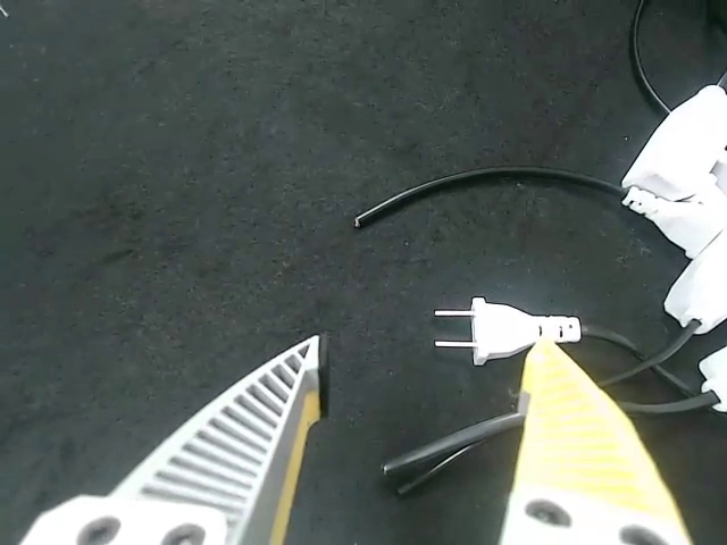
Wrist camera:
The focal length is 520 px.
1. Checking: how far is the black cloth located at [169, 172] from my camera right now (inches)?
8.5
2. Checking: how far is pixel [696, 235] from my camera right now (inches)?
8.3
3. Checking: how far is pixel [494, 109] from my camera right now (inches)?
9.9
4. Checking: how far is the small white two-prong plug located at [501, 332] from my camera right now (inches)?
7.4
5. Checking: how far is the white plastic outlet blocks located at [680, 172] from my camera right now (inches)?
8.5
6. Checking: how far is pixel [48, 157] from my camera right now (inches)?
8.4
